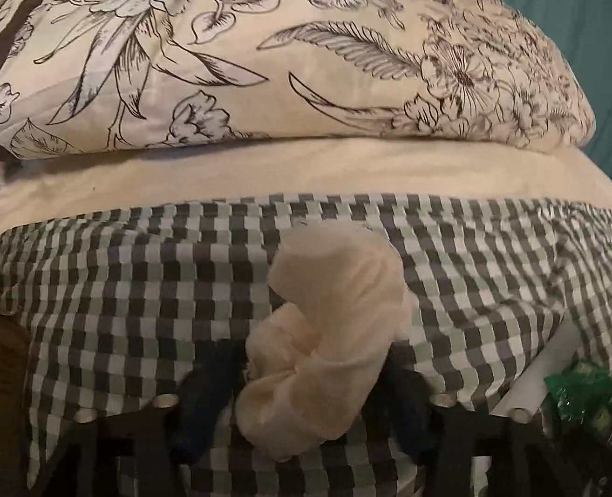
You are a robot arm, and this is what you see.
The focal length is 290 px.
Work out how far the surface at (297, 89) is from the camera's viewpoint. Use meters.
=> 0.194 m.
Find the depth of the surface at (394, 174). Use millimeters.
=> 215 mm.
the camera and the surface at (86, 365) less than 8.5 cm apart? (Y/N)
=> N.
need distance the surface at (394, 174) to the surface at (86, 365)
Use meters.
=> 0.242 m.
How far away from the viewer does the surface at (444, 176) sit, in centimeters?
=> 22.0 cm.
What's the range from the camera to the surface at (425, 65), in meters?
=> 0.199 m.
